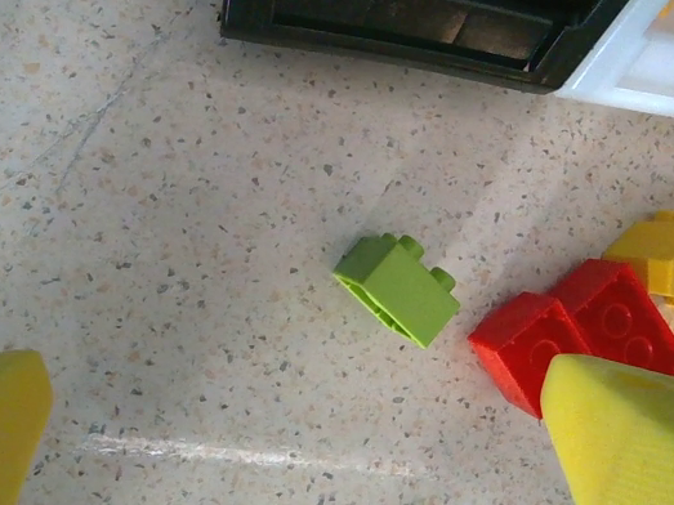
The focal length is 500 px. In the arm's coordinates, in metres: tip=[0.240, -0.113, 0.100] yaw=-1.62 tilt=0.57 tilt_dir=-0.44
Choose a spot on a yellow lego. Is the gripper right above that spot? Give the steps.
Yellow lego: pixel (664, 254)
Spot straight below the gripper: (237, 301)
Error right in the image ~ 0.157 m
Error up in the image ~ 0.017 m
Image right, in the arm's axes = (cos(yaw), sin(yaw)) = (cos(-1.62), sin(-1.62)) = (-0.049, -0.999)
Image up, in the arm's axes = (-sin(yaw), cos(yaw)) = (0.999, -0.049)
Move = error right * image right + error up * image up = 0.157 * (-0.049, -0.999) + 0.017 * (0.999, -0.049) = (0.009, -0.158) m
New position = tip + move = (0.240, -0.113) + (0.009, -0.158) = (0.249, -0.271) m
Length of the move = sqrt(0.009**2 + (-0.158)**2) = 0.158 m
Lined up (within 0.02 m)? 0.158 >= 0.02, so no
